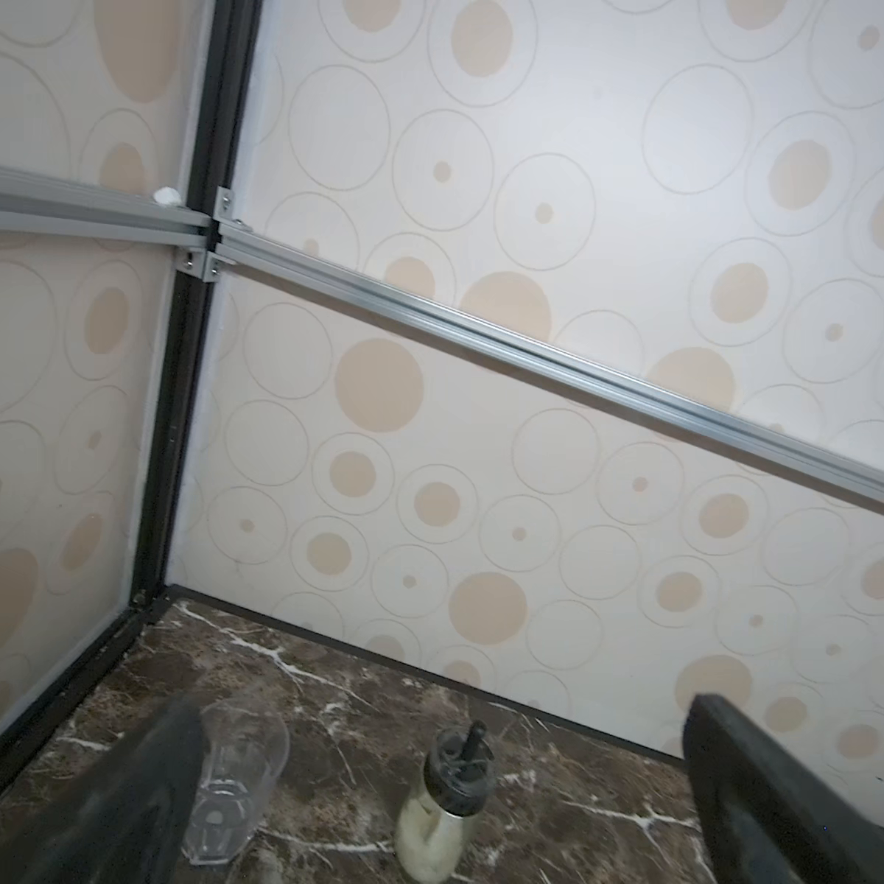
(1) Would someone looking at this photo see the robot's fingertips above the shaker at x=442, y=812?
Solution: yes
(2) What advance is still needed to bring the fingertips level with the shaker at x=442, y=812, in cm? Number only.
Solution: 17.4
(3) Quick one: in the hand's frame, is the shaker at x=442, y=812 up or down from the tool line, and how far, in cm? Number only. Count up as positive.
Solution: -35.3
